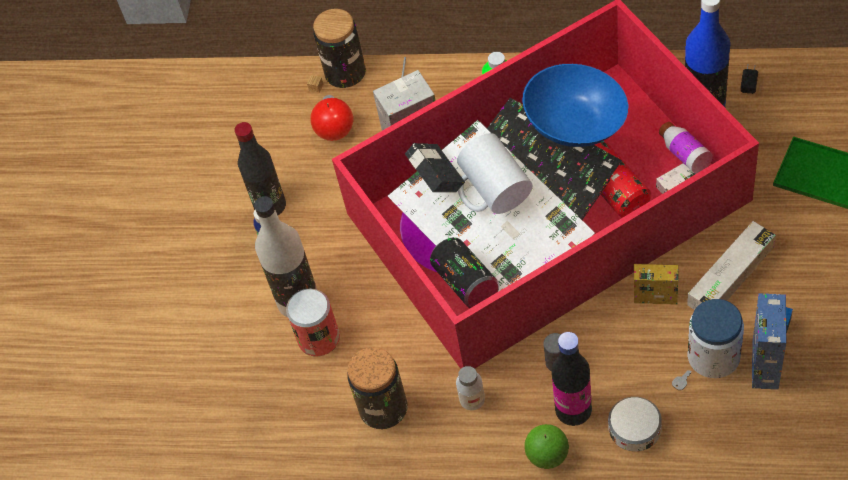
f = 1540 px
Estimate the distance between the camera and the mug at (x=493, y=175). [feet] Digits only. -> 8.4
How far away from the viewer does point (x=461, y=186) sit, in feet? Digits only. -> 8.7
the depth at point (x=78, y=118), in feet? Digits only. -> 9.8
